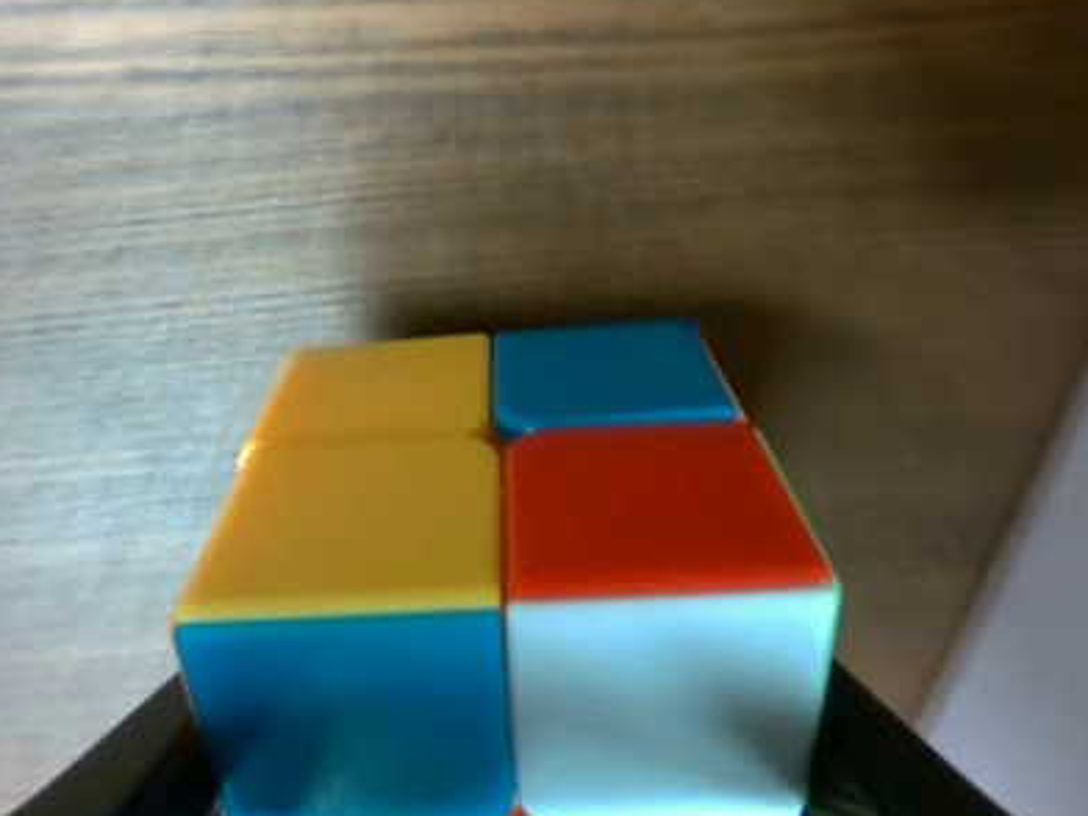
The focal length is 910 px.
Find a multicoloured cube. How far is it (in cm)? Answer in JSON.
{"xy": [506, 617], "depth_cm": 6.9}
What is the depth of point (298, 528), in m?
0.078
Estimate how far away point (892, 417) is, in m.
0.137
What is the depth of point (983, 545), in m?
0.149
